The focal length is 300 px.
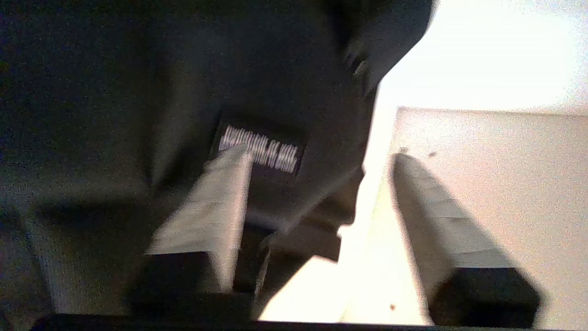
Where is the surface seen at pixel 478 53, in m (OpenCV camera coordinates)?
(0.316, -0.200, 0.506)

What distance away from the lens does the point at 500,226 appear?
548 mm

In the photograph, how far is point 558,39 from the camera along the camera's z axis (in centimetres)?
43.1

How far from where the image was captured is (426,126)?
0.693m

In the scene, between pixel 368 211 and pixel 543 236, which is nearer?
pixel 543 236

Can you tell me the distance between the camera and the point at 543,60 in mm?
475

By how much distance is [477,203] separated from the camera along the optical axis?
1.908ft

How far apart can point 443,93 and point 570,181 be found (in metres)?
0.278

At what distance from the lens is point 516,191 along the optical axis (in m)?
0.554

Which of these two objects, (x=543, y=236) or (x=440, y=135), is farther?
(x=440, y=135)

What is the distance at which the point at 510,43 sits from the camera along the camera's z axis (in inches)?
18.34

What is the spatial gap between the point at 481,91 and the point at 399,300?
45.2cm

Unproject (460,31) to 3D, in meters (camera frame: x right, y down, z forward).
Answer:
(0.268, -0.223, 0.476)

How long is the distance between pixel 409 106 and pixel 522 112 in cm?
22.7

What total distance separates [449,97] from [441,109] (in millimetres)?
43

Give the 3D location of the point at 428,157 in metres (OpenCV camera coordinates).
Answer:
(0.298, -0.028, 0.663)

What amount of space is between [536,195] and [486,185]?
8.0 cm

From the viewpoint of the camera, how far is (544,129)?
0.569 m

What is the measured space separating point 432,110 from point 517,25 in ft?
0.910

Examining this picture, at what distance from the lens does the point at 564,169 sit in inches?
20.85
